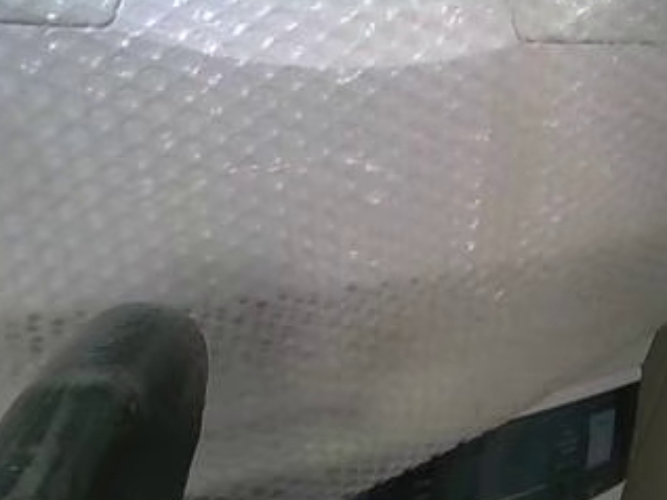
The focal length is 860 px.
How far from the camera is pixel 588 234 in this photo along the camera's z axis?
37.7cm

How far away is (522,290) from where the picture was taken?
37.5 cm

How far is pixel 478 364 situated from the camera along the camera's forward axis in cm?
39.5

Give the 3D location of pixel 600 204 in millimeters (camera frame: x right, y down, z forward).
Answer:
(119, -20, 372)

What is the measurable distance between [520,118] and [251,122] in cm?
10.9

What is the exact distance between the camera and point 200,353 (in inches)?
3.95

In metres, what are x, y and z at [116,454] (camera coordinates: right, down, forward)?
(-0.018, 0.017, 0.073)

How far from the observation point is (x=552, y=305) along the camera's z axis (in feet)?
1.288

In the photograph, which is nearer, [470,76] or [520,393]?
[470,76]

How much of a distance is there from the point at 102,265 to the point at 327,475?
166 mm

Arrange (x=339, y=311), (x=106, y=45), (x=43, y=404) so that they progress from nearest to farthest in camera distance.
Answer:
(x=43, y=404)
(x=106, y=45)
(x=339, y=311)

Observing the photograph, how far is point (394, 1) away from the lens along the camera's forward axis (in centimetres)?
29.0

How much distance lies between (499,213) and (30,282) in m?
0.177

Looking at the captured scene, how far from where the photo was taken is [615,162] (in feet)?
1.196

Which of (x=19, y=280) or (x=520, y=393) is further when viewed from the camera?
(x=520, y=393)

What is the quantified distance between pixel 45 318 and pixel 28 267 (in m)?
0.022

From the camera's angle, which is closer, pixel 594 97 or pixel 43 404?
pixel 43 404

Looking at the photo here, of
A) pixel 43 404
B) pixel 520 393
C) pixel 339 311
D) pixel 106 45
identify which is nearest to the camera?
pixel 43 404

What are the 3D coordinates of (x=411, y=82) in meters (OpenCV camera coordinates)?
(0.028, -0.059, 0.301)

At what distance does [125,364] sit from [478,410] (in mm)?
365

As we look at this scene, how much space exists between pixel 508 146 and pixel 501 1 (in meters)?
0.056

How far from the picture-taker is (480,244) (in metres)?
0.349

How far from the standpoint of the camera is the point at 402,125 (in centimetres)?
30.6
